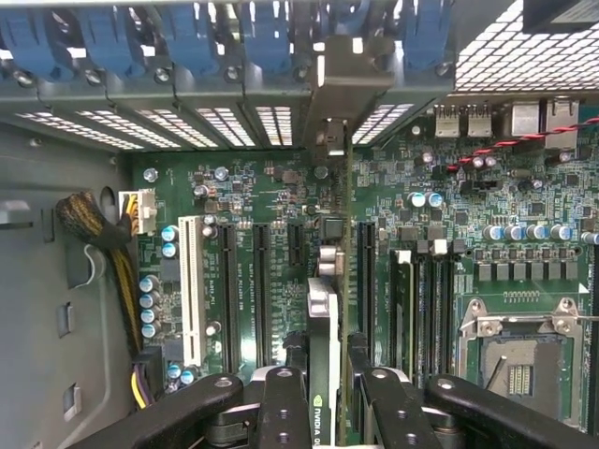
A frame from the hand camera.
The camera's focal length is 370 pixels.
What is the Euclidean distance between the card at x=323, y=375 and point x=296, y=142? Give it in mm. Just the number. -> 119
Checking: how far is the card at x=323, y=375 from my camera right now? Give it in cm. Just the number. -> 13.1
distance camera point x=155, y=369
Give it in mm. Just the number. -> 212
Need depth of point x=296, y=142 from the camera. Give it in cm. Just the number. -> 19.7
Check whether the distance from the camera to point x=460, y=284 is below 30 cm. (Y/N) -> Y.
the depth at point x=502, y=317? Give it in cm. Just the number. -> 21.9
